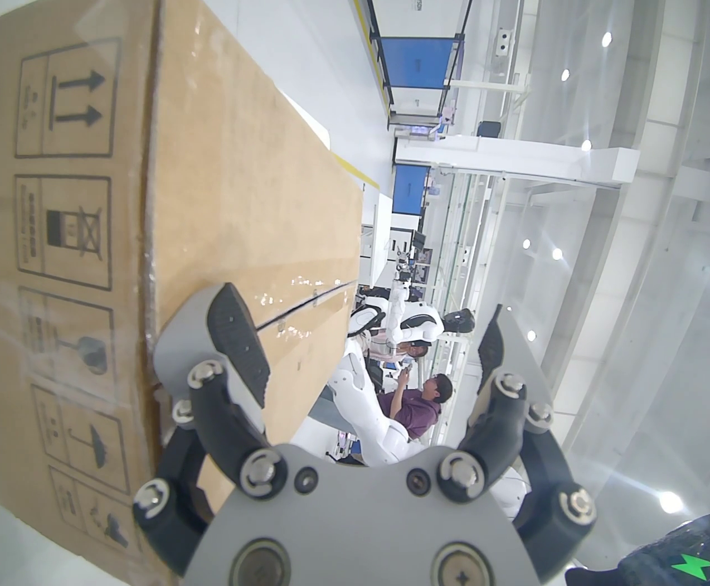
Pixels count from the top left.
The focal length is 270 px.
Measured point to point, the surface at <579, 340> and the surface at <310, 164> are 5.45 m apart.
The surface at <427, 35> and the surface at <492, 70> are 2.42 m apart.
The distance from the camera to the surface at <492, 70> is 4.47 m.
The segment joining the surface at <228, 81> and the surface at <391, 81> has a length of 5.13 m.
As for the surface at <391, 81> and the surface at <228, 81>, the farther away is the surface at <391, 81>.
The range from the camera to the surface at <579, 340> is 4.10 m.
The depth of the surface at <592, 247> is 4.16 m.
